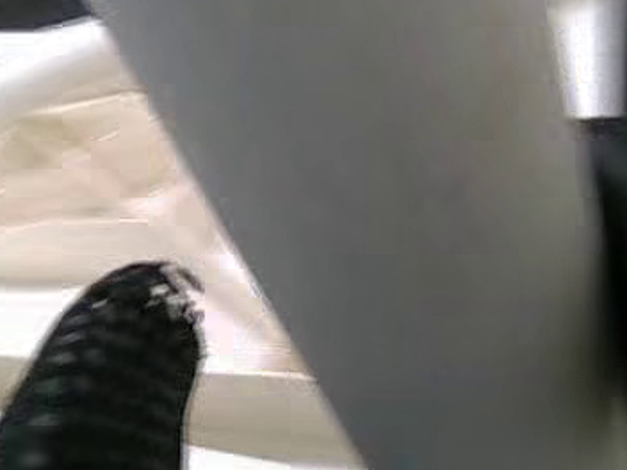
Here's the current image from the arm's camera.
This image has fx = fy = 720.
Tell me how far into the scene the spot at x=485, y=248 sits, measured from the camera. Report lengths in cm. Around 6.5 cm.
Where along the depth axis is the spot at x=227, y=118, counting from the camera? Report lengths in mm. Around 61 mm.
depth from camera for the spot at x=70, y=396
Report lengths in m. Around 0.075 m.
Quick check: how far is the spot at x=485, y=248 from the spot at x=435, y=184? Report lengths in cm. Around 0.8 cm.
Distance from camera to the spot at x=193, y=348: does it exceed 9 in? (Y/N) N.
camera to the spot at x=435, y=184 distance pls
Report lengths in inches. Around 2.4 in.
